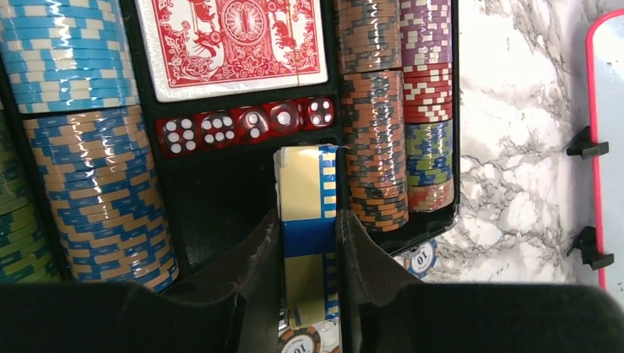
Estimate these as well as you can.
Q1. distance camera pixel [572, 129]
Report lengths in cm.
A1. 42.7 cm.

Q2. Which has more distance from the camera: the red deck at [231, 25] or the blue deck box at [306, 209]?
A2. The red deck.

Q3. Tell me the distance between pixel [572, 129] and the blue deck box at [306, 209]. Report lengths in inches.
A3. 17.4 in.

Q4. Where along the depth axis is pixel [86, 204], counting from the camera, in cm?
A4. 13.7 cm.

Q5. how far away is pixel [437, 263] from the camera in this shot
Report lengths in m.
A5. 0.330 m.

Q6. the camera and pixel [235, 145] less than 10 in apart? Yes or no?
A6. Yes.

